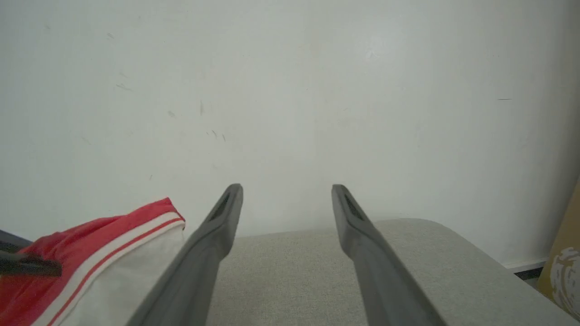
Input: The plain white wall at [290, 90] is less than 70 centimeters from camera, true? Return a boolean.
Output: True
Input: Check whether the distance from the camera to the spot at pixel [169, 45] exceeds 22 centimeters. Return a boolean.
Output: True
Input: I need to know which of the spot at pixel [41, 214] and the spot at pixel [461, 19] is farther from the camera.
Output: Checking the spot at pixel [41, 214] against the spot at pixel [461, 19], the farther from the camera turns out to be the spot at pixel [41, 214].
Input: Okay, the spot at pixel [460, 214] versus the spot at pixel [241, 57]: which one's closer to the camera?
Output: Checking the spot at pixel [460, 214] against the spot at pixel [241, 57], the one with less depth is the spot at pixel [241, 57].
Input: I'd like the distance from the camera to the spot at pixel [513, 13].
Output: From the viewpoint of this photo, the spot at pixel [513, 13] is 41.7 centimeters away.
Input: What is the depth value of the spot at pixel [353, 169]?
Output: The camera depth at the spot at pixel [353, 169] is 51.5 centimeters.
